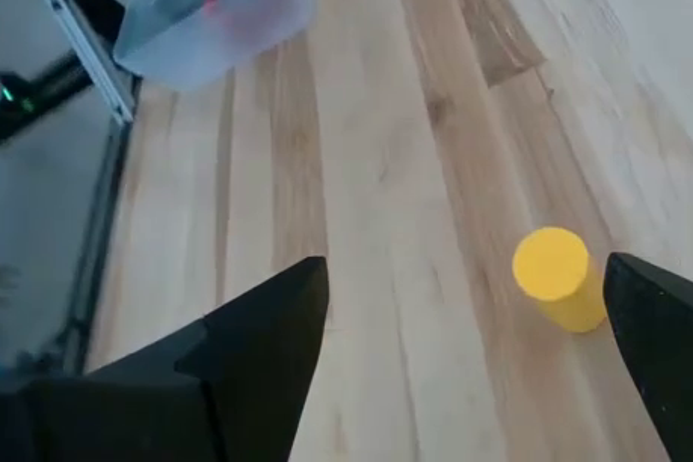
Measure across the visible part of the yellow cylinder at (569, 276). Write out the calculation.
Real span ~ 2.6 cm
Opposite edges: (530, 296), (592, 265)
Apparent span = sqrt((592 - 530)**2 + (296 - 265)**2) = 69 px
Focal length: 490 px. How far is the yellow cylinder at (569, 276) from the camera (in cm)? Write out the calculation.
Depth = focal length * real span / apparent span = 490 * 2.6 / 69 = 18.5 cm
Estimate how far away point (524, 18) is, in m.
0.33
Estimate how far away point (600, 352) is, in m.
0.22
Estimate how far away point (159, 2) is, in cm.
52.0
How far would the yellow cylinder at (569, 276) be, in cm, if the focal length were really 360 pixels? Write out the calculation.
Depth = focal length * real span / apparent span = 360 * 2.6 / 69 = 13.6 cm
